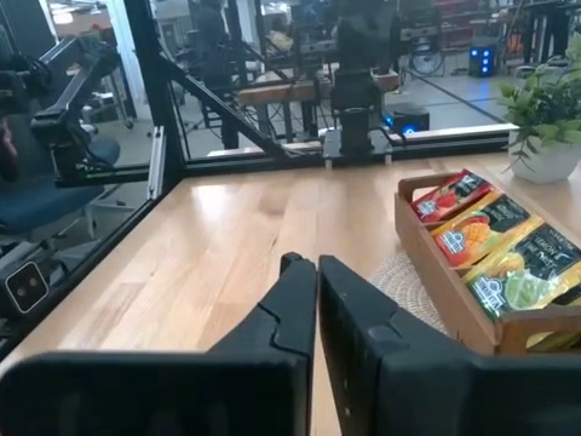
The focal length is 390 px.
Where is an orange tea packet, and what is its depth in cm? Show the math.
Position in the image: (466, 236)
Endpoints: (444, 253), (517, 203)
Span in the image = √((517 - 444)² + (253 - 203)²) = 88 px
Actual span ≈ 7.2 cm
Distance = focal length · actual span / span in the image = 390 · 7.2 / 88 = 31.9 cm
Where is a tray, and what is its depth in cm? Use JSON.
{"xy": [490, 338], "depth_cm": 23.5}
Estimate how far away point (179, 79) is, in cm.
72.1
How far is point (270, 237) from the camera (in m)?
0.509
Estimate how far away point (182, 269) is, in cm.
46.5
